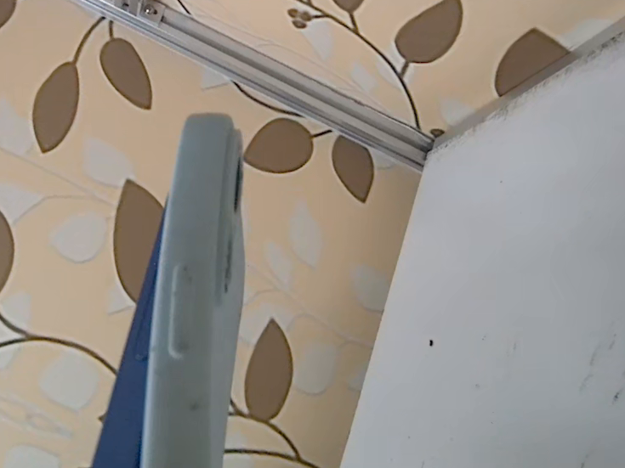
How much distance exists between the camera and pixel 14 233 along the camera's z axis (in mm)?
594

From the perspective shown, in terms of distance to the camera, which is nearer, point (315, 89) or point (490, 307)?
point (490, 307)

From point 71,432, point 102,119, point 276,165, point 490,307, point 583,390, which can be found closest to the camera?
point 583,390

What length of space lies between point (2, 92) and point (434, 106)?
1.671 feet

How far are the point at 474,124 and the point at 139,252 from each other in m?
0.391

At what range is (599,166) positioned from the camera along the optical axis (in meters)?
0.464

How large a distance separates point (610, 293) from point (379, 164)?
415 millimetres

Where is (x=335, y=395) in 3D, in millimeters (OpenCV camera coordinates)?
(21, 180, 712)

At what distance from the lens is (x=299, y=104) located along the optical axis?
0.747m

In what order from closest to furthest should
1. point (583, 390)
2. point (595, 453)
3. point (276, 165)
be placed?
point (595, 453) < point (583, 390) < point (276, 165)

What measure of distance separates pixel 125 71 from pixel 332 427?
476 millimetres

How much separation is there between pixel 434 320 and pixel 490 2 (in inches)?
10.66

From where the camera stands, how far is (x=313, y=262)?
0.731 meters

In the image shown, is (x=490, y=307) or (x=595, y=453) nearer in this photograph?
(x=595, y=453)

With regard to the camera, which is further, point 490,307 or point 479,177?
point 479,177

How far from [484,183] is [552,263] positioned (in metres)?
0.147

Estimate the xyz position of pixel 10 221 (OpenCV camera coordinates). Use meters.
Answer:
(-0.344, -0.014, 0.594)

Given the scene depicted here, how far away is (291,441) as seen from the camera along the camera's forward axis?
2.231 ft

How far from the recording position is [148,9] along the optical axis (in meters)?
0.678

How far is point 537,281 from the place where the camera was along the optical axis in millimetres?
472

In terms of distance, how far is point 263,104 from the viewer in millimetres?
744

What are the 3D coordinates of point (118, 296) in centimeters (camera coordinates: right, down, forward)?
(-22.4, 6.7, 62.9)

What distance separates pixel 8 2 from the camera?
25.03 inches
